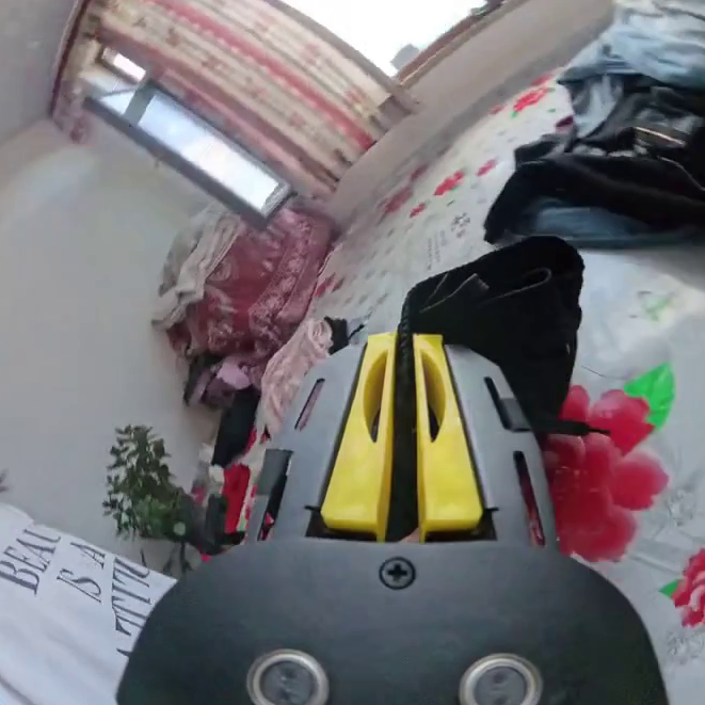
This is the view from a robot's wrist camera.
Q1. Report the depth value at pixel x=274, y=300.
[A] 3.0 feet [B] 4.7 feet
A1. [B] 4.7 feet

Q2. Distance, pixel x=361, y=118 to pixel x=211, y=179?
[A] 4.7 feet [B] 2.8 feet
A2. [B] 2.8 feet

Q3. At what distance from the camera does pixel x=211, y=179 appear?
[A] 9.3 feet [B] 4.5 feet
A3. [B] 4.5 feet

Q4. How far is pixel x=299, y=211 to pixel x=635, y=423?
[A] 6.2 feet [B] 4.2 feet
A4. [A] 6.2 feet

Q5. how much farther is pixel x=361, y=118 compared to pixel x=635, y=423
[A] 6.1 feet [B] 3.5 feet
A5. [B] 3.5 feet

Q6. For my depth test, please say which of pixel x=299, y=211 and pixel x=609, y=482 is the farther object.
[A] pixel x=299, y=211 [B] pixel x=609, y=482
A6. [A] pixel x=299, y=211

